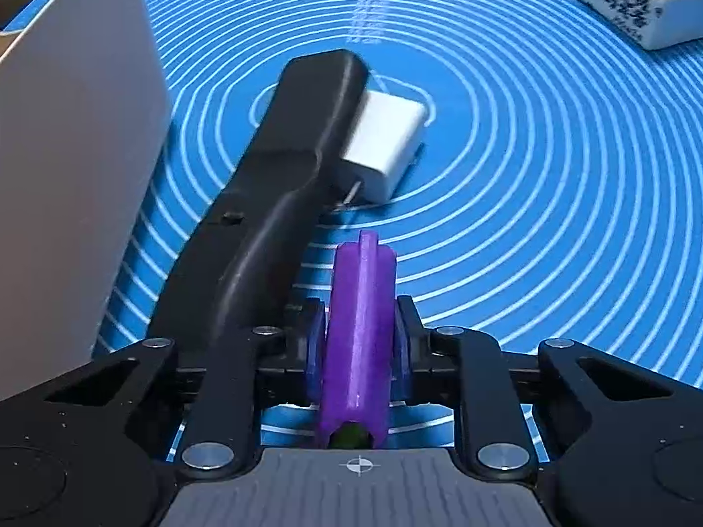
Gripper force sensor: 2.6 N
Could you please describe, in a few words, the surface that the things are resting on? A blue surface with pale curved lines
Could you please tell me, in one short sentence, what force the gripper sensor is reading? The gripper force sensor reads 2.6 N.
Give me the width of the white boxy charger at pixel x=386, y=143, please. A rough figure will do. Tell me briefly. roughly 3 cm
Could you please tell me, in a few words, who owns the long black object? The photo can't tell me that
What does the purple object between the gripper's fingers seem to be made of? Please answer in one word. Plastic
